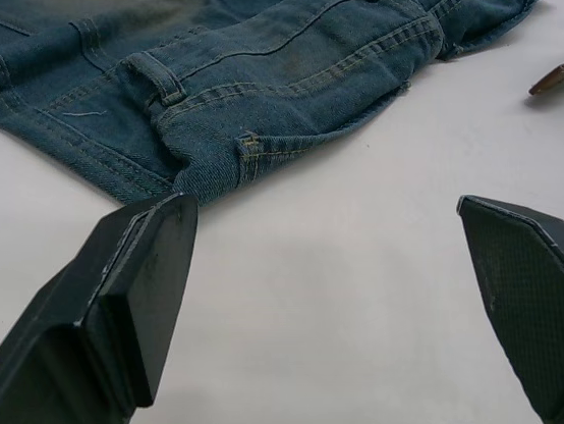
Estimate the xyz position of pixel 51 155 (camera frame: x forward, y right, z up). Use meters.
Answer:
(0.227, -0.129, 0.032)

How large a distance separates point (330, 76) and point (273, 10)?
0.079 metres

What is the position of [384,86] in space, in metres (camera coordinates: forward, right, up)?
(0.255, 0.065, 0.081)

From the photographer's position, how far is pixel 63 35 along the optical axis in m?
0.266

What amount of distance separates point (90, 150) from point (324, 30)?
165 millimetres

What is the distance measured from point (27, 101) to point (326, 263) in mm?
216

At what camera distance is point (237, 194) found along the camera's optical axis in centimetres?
20.9

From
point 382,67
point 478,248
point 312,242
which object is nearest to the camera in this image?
point 478,248

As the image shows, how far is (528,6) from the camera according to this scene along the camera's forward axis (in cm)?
31.1

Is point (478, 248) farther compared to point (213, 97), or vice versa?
point (213, 97)

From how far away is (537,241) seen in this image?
0.069 metres

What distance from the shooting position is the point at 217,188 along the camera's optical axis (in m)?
0.187

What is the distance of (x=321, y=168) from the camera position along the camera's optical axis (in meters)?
0.223

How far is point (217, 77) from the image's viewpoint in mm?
221

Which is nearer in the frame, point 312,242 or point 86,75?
point 312,242

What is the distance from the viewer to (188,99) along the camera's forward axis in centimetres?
20.8

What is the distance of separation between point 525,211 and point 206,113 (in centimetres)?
16.0

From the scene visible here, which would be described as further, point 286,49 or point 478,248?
point 286,49

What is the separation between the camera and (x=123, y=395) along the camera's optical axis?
0.218 ft

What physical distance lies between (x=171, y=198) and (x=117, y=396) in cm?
3.8

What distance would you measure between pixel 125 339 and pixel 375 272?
0.128m

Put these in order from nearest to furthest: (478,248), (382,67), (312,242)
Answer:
(478,248), (312,242), (382,67)

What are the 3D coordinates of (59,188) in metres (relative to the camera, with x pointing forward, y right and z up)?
(0.216, -0.118, 0.013)
